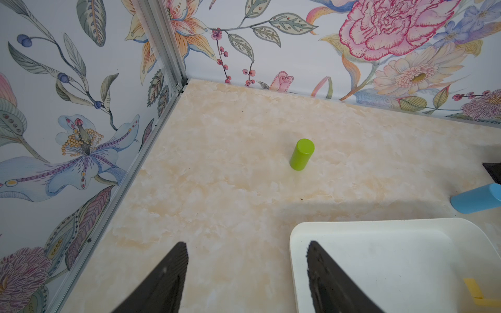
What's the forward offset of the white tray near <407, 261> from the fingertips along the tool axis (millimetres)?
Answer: I'd say 99 millimetres.
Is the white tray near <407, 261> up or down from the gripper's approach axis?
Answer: The gripper should go down.
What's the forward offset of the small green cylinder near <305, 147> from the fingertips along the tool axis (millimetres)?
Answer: I'd say 197 millimetres.
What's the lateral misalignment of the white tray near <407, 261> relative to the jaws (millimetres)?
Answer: Probably 234 millimetres right.
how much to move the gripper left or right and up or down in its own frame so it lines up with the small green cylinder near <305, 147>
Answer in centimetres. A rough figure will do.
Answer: Go 9 centimetres right and 3 centimetres down.
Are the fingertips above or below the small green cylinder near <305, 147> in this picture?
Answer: The fingertips appear below the small green cylinder near <305, 147> in the picture.
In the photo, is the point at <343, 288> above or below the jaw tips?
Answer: In the photo, the point at <343, 288> is below the jaw tips.
